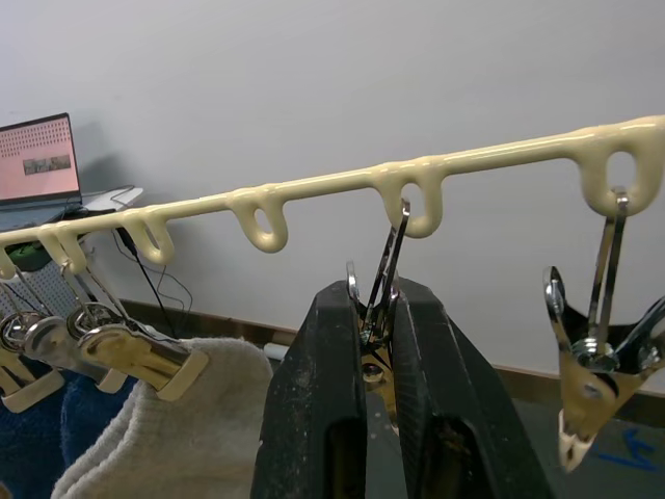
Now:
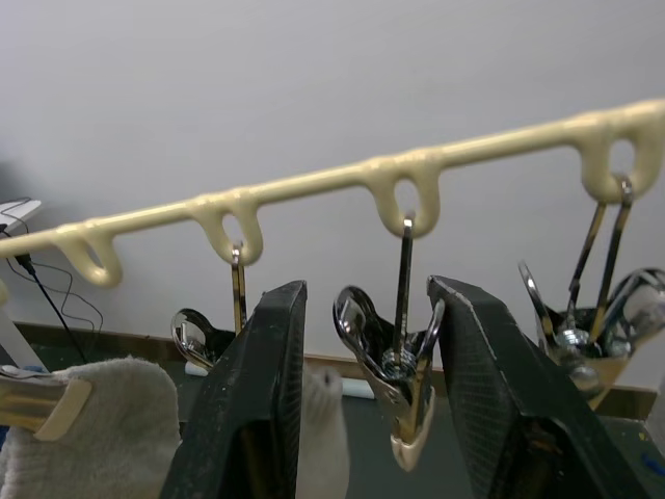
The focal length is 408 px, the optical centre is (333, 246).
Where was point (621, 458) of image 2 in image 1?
on the gripper
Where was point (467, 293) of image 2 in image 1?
on the gripper
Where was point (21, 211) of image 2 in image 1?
[127, 197]
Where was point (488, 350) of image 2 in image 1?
on the gripper
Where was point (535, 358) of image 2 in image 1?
on the gripper
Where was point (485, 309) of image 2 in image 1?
on the gripper
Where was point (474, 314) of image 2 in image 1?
on the gripper
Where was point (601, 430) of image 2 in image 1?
on the gripper
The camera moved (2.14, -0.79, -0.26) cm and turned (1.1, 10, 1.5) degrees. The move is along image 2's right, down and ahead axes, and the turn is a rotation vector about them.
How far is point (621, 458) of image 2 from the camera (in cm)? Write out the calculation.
Same point in image 1: it moves with the camera, so can't triangulate
Depth ≈ 5.6 cm
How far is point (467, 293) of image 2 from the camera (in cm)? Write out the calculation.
Same point in image 1: it moves with the camera, so can't triangulate
Depth ≈ 8.6 cm
